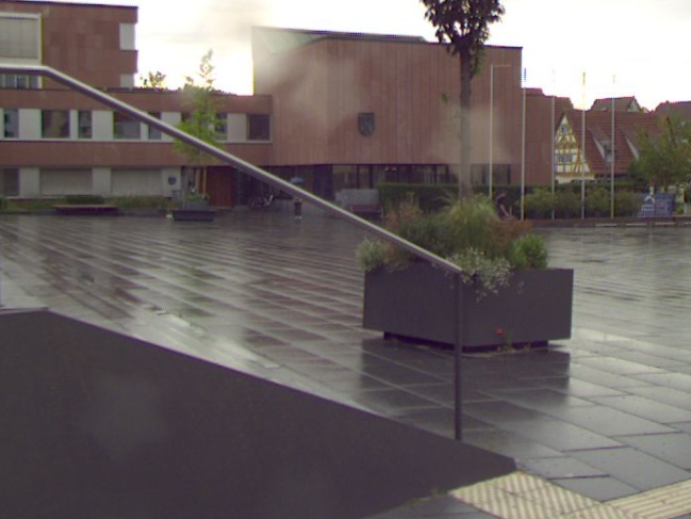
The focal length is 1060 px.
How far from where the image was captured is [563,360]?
9.28 m

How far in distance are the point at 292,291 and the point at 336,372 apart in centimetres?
666

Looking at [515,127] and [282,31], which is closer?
[515,127]

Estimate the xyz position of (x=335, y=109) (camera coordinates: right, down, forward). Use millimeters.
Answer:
(-460, -7857, 56862)

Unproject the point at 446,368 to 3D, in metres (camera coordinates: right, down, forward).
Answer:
(0.85, 0.87, 8.83)

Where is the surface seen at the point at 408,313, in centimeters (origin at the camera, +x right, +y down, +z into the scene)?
(62, 50, 1024)

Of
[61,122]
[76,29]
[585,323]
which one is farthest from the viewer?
[76,29]

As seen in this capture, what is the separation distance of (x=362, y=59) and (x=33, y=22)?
24957mm

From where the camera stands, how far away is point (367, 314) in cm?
1070

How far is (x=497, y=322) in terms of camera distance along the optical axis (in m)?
9.79

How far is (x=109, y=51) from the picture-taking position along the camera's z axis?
71636 millimetres

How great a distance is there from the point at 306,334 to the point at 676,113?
55824 mm

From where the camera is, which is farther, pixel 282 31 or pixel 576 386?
pixel 282 31

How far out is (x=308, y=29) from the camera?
228 ft

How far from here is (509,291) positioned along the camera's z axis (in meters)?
9.91

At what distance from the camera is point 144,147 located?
2442 inches

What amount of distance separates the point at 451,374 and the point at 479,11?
363 centimetres

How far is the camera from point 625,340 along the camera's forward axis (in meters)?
10.9

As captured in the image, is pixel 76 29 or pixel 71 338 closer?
pixel 71 338

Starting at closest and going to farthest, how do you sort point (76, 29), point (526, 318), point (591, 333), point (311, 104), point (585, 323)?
point (526, 318) < point (591, 333) < point (585, 323) < point (311, 104) < point (76, 29)

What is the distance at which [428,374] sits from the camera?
8331 mm

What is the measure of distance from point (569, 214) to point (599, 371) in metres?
49.9

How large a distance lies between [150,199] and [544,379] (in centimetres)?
5383
